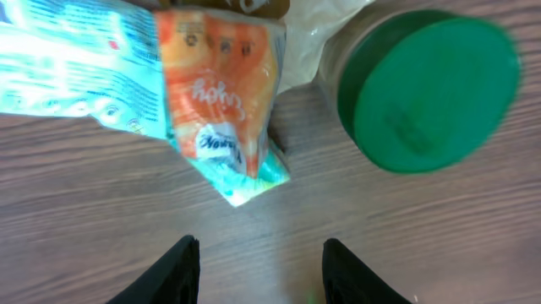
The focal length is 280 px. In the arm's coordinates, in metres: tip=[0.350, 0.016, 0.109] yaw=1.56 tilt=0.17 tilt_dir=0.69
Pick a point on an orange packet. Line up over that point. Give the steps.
Orange packet: pixel (221, 93)
Where the gripper would land: (256, 165)
Gap right in the image ≈ -0.014 m
Gap up in the image ≈ 0.037 m
Image right, in the arm's axes = (cos(yaw), sin(yaw)) = (cos(1.56), sin(1.56)) = (0.011, 1.000)
Image up, in the arm's axes = (-sin(yaw), cos(yaw)) = (-1.000, 0.011)
Move = gap right × image right + gap up × image up = -0.014 × (0.011, 1.000) + 0.037 × (-1.000, 0.011) = (-0.037, -0.014) m
Goal = tip + move = (0.350, 0.016) + (-0.037, -0.014) = (0.313, 0.002) m
Length of the move = √((-0.037)² + (-0.014)²) = 0.040 m
Lined up already (within 0.02 m)? 0.040 ≥ 0.02, so no
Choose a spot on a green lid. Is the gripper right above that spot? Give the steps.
Green lid: pixel (423, 89)
Where the gripper would land: (256, 165)
Gap right in the image ≈ 0.063 m
Gap up in the image ≈ 0.045 m
Image right, in the arm's axes = (cos(yaw), sin(yaw)) = (cos(1.56), sin(1.56)) = (0.011, 1.000)
Image up, in the arm's axes = (-sin(yaw), cos(yaw)) = (-1.000, 0.011)
Move = gap right × image right + gap up × image up = 0.063 × (0.011, 1.000) + 0.045 × (-1.000, 0.011) = (-0.044, 0.063) m
Goal = tip + move = (0.350, 0.016) + (-0.044, 0.063) = (0.306, 0.079) m
Length of the move = √((-0.044)² + 0.063²) = 0.077 m
Lined up (within 0.02 m)? 0.077 ≥ 0.02, so no
